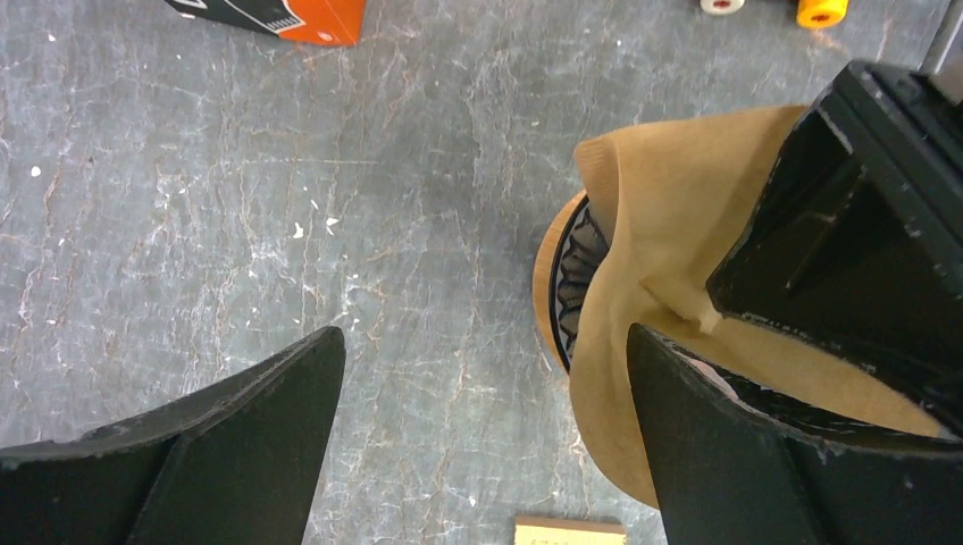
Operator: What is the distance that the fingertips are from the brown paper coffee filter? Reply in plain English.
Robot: Distance from the fingertips to the brown paper coffee filter: 73 mm.
